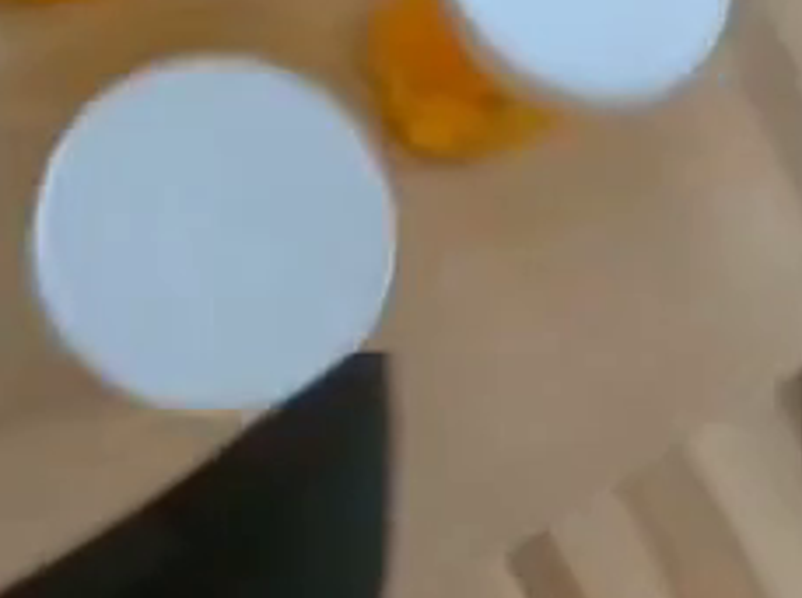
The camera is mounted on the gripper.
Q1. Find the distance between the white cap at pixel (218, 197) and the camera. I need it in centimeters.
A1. 14.4 centimeters.

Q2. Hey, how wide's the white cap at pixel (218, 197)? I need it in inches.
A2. 1.7 inches.

